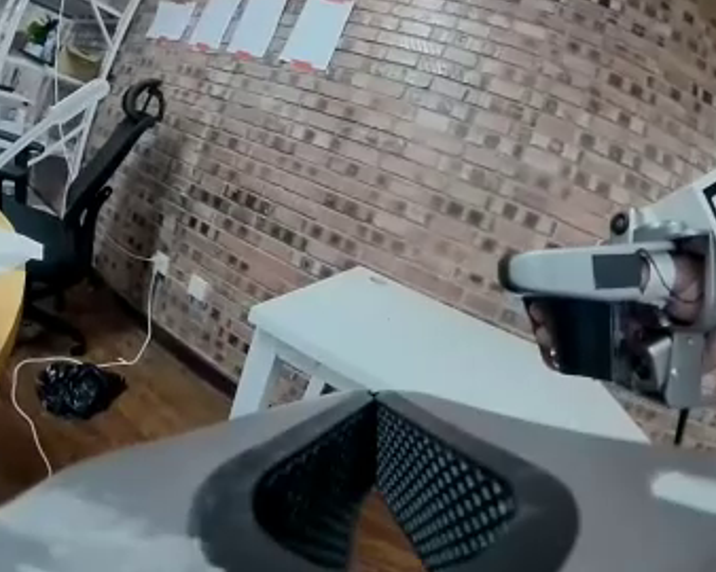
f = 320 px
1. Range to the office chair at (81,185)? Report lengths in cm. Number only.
86.8
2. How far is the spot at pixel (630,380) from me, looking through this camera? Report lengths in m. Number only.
0.186
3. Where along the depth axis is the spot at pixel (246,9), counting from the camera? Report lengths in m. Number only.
1.026
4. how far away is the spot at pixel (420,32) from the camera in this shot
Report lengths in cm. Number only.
87.7
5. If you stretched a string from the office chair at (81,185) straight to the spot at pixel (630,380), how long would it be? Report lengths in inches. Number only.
54.6
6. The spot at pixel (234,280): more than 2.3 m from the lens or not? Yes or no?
no
